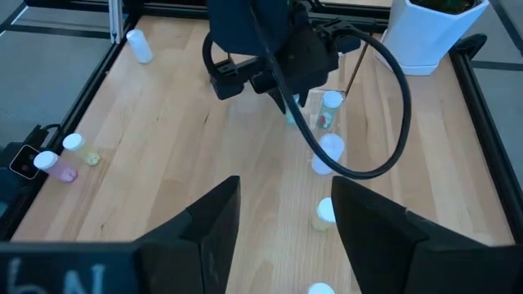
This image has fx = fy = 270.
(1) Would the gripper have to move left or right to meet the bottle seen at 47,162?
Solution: Left!
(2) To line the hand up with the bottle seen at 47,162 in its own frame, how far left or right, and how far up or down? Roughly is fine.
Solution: It's 31 centimetres left and 10 centimetres down.
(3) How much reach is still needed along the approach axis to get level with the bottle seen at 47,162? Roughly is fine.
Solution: Something like 24 centimetres.
